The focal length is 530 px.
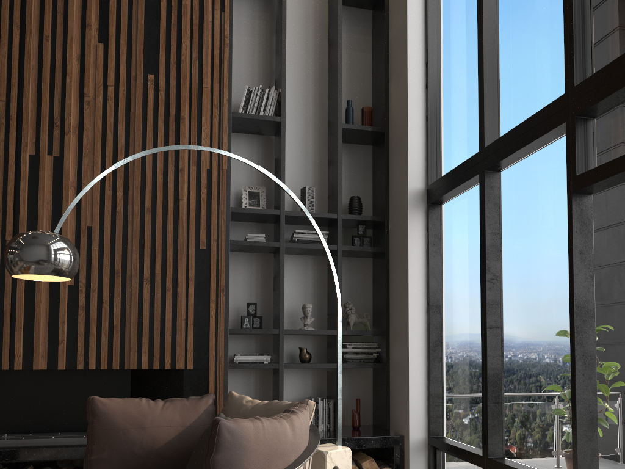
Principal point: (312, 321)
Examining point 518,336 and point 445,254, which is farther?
point 445,254

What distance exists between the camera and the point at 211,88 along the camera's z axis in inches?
171

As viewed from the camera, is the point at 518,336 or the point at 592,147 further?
the point at 518,336

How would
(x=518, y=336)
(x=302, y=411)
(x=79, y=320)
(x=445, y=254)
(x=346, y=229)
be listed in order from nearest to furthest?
(x=302, y=411)
(x=518, y=336)
(x=79, y=320)
(x=445, y=254)
(x=346, y=229)

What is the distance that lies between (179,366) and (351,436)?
4.88 ft

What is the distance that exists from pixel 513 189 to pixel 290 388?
2532mm

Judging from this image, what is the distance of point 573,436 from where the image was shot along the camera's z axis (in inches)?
107

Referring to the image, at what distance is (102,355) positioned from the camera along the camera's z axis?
4039 mm

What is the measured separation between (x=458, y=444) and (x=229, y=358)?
6.81 ft

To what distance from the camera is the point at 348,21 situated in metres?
5.17

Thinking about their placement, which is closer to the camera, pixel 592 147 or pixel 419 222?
pixel 592 147

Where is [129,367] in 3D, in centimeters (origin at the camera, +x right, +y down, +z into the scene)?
(-140, 35, 409)

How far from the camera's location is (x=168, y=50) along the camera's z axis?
14.1 feet

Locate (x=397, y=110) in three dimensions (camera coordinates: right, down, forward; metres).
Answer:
(0.74, -1.84, 4.67)

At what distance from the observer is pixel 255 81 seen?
4.93 m

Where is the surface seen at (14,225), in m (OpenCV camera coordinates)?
(-2.21, -0.72, 3.97)

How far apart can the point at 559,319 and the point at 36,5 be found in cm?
437

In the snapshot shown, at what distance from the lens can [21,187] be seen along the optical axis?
3965 mm

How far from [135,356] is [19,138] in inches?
72.4

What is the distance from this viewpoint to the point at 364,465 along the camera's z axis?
4326mm

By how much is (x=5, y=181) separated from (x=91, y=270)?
894mm

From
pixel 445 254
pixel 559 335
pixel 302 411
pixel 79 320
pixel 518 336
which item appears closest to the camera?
pixel 302 411

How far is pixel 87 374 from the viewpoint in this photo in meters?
4.45
